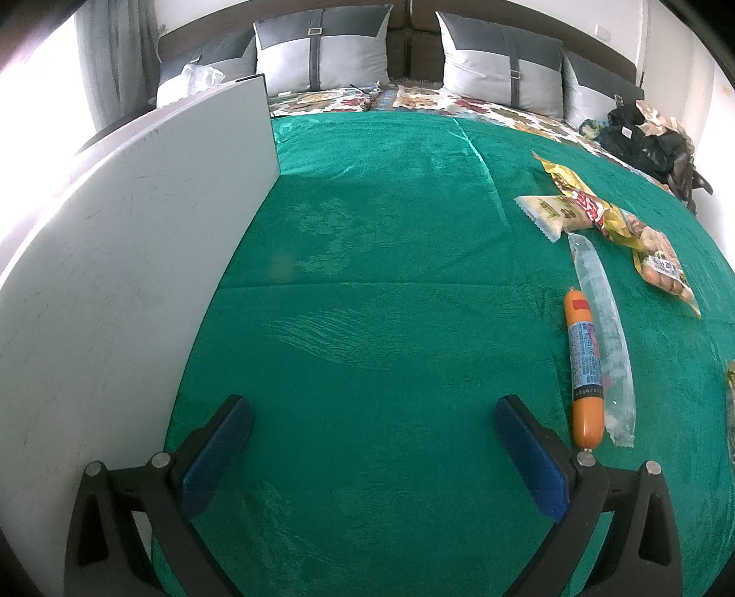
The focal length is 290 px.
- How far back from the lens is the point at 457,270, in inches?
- Estimated at 6.2 in.
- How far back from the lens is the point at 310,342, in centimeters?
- The camera is 12.8 cm from the point at 310,342.
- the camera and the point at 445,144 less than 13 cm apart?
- no
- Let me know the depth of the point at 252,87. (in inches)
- Looks like 6.1 in.
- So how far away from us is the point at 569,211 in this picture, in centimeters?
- Estimated at 17.7 cm.
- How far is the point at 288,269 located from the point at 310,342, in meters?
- Best guess: 0.051 m.
